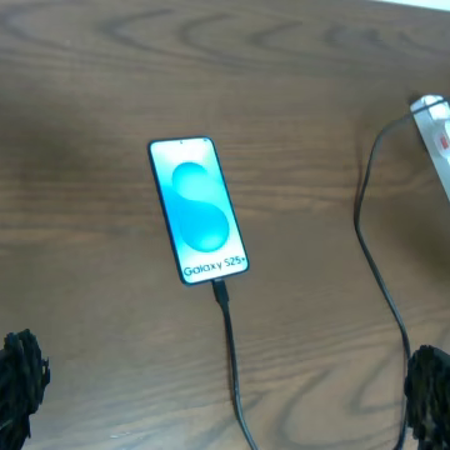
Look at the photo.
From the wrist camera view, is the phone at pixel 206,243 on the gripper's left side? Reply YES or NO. YES
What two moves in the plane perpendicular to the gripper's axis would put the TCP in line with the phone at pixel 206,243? 0.02 meters to the left, 0.13 meters down
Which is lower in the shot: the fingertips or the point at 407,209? the fingertips
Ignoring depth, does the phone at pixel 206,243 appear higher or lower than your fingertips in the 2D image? higher
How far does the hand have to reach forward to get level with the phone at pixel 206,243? about 0.29 meters
